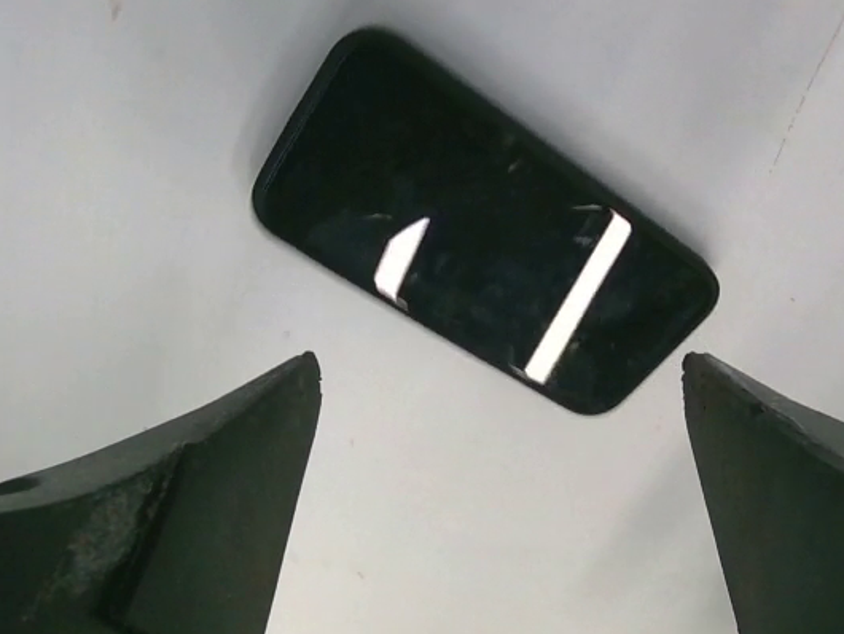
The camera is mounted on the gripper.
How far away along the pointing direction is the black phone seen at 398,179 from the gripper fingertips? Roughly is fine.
7cm

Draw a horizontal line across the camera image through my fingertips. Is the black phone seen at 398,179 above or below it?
above

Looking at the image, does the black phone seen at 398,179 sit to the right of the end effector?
no

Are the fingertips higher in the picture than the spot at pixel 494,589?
yes

